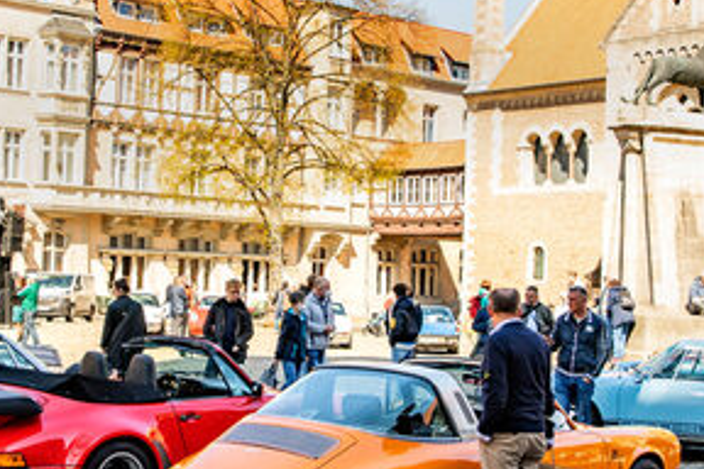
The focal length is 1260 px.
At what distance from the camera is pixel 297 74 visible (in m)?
35.0

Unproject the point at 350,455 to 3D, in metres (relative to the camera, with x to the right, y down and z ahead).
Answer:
(-0.01, 1.27, 7.30)

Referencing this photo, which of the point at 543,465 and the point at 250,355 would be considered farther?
the point at 250,355

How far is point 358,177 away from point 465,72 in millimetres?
30581

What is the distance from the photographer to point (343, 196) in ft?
178

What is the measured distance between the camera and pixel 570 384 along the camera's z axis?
14.0 m

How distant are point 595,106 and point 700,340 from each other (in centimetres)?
2763

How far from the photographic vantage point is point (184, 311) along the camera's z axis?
79.4ft

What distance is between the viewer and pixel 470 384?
861cm

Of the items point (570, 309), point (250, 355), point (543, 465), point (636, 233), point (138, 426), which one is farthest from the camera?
point (250, 355)

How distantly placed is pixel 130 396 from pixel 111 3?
41.5 meters

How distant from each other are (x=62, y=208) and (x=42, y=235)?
1.17 m

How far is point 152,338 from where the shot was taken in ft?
36.5

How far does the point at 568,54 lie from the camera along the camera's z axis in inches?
1676

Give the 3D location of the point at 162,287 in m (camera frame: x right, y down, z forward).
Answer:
(-7.19, 1.98, 48.08)

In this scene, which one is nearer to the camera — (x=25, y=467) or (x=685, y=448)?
(x=25, y=467)

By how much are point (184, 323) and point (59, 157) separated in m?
23.9

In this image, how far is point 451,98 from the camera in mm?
61827

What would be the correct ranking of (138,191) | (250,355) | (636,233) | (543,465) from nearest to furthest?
1. (543,465)
2. (636,233)
3. (250,355)
4. (138,191)

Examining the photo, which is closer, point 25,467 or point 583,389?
point 25,467

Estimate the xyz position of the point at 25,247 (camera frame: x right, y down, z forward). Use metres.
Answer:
(-11.53, 0.46, 44.79)

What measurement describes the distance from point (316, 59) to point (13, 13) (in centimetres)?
1376

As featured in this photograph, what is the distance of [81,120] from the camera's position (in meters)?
46.6
